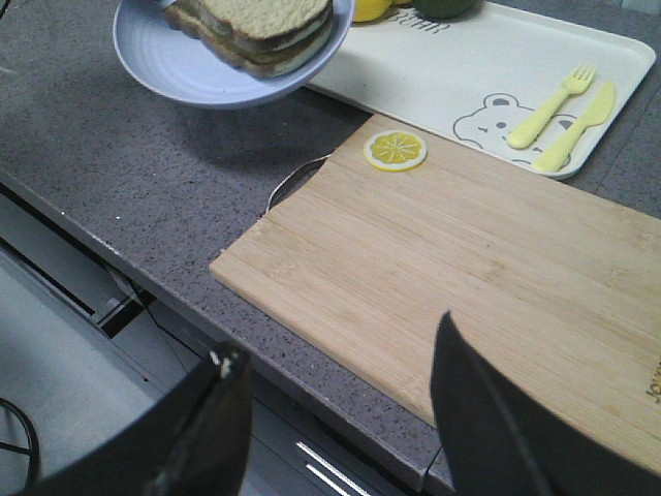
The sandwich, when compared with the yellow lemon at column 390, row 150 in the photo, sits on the left.
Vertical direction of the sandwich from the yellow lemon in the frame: up
